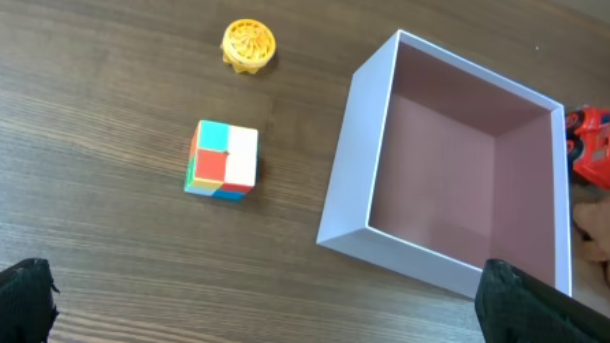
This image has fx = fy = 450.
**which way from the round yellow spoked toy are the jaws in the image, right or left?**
Right

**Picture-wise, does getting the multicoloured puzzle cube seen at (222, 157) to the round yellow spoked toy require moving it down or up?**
Up

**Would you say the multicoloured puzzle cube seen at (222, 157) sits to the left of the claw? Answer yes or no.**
Yes

